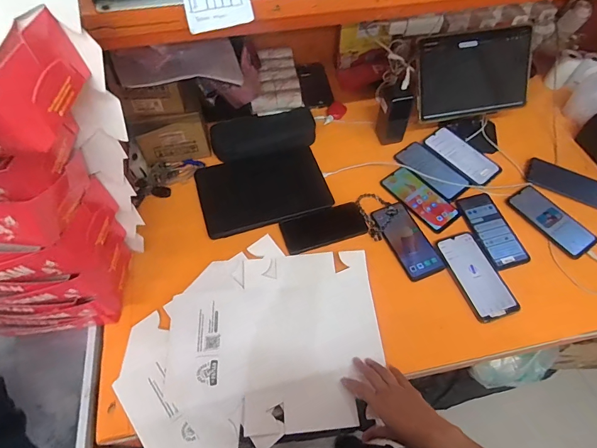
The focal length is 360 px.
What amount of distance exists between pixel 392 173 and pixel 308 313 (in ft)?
1.173

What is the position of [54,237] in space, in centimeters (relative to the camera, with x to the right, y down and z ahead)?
(-25.8, 1.5, 38.7)

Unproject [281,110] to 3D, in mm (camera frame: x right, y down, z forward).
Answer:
(-39, -261, 840)

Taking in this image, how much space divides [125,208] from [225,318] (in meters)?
0.237

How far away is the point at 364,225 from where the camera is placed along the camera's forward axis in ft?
2.356

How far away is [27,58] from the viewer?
0.288m

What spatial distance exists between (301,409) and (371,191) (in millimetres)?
438

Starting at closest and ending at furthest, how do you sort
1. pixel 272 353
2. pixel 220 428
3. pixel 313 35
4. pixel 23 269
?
pixel 23 269
pixel 220 428
pixel 272 353
pixel 313 35

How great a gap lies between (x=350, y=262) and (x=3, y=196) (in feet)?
1.623

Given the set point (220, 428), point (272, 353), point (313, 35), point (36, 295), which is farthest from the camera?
point (313, 35)

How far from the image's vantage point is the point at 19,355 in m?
0.592

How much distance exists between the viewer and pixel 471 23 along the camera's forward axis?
914 mm

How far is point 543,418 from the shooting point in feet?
4.371

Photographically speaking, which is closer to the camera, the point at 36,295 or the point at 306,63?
the point at 36,295

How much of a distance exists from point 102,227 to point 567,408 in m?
1.650

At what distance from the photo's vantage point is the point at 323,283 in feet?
2.107

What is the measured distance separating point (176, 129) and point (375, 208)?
447 millimetres

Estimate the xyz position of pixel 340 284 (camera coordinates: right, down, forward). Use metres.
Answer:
(0.077, 0.109, 0.638)

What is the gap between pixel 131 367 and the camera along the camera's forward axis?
0.564 m

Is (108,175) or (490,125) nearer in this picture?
(108,175)

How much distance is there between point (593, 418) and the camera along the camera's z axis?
1.243 metres

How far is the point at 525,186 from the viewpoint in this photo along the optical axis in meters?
0.729

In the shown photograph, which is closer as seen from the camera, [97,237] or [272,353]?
[97,237]
